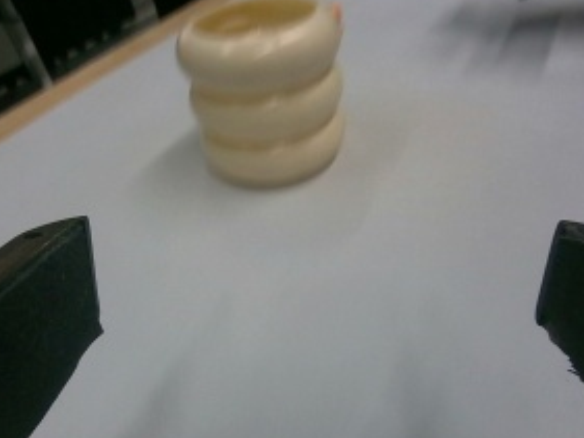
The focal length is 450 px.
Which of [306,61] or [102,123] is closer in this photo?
[306,61]

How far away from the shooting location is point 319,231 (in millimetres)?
273

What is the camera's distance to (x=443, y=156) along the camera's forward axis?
12.39 inches

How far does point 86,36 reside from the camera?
232.1 centimetres

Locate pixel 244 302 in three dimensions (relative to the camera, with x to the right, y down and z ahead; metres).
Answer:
(-0.026, 0.044, 0.240)

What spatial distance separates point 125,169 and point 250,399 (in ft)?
0.729

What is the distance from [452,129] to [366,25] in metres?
0.229

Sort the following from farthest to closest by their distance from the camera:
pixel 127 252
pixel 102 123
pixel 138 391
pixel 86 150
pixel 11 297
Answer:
pixel 102 123 > pixel 86 150 > pixel 127 252 > pixel 138 391 > pixel 11 297

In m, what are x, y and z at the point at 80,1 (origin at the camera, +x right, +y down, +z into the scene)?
(-1.077, -1.108, 2.232)

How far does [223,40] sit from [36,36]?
233.4 cm

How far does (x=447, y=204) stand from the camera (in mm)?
278

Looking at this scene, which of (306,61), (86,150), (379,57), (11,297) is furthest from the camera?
(379,57)

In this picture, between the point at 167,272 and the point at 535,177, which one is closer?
the point at 167,272

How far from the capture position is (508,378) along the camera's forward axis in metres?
0.195

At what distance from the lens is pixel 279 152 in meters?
0.287

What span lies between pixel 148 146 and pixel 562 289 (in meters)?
0.339

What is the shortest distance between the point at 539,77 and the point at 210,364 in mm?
349

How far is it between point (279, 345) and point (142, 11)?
2831 millimetres

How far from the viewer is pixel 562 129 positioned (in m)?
0.323

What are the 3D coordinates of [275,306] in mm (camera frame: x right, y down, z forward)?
(-9, 45, 235)

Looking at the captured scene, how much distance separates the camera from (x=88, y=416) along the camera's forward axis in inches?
7.90

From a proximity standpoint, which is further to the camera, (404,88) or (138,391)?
(404,88)

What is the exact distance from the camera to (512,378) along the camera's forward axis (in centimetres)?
19.4
